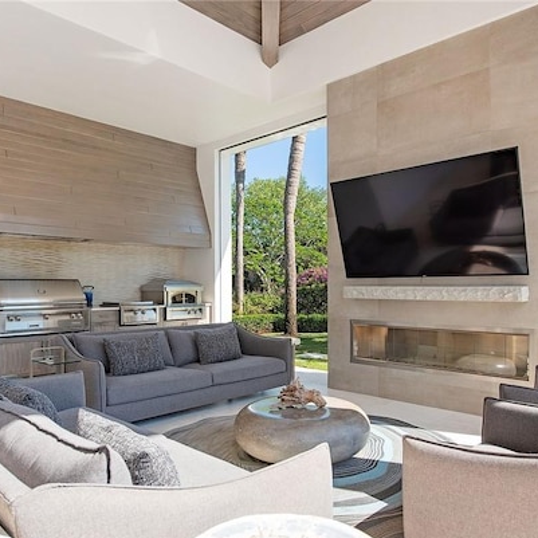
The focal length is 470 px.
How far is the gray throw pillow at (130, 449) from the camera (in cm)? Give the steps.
Edge pixels: (82, 407), (173, 486)
Physical size ≈ 34.7 cm
Apparent size = √((173 − 82)² + (486 − 407)²) = 121 px
Depth = focal length × physical size ÷ apparent size = 470 × 34.7 ÷ 121 = 134.8 cm
